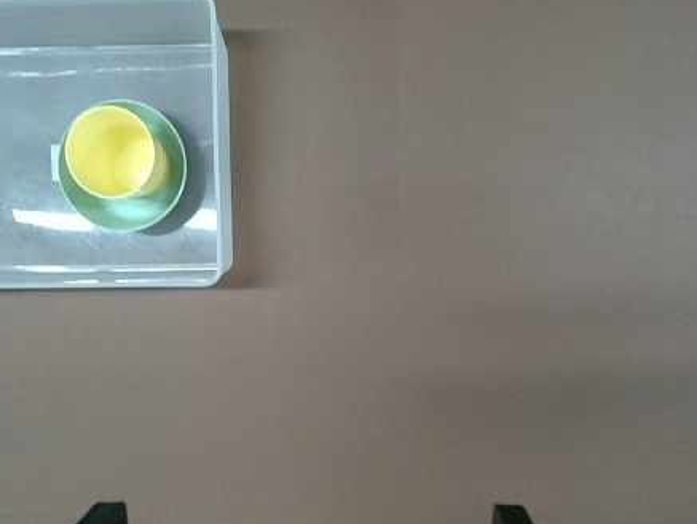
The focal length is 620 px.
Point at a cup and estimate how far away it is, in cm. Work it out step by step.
Location: (115, 160)
Endpoints: (64, 152), (165, 152)
Apparent size = 165 - 64 = 101 px
Real size ~ 8.3 cm
Distance from the camera = focal length * real size / apparent size = 620 * 8.3 / 101 = 51.0 cm
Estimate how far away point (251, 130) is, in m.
0.605
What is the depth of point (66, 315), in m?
0.620
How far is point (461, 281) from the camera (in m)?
0.616
